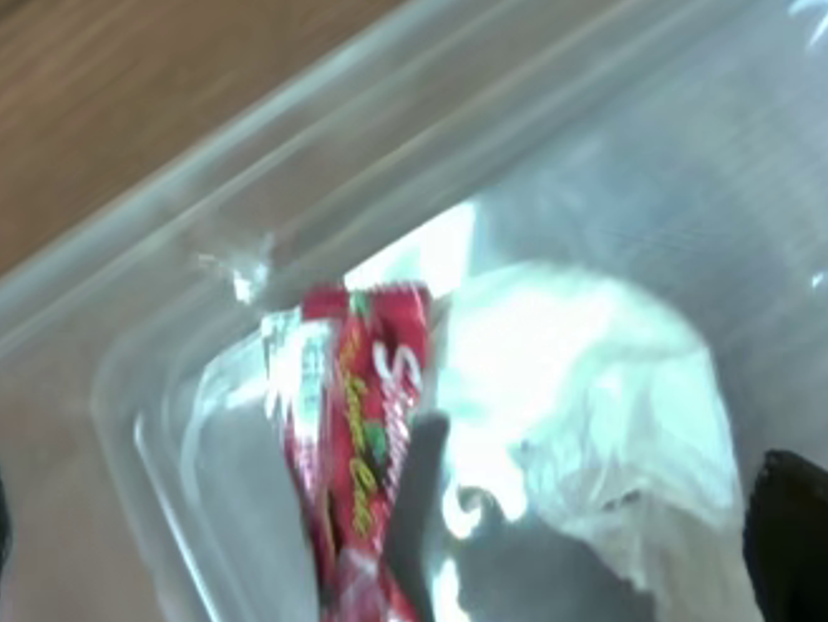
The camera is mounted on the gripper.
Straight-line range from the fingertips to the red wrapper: 10.6 centimeters.
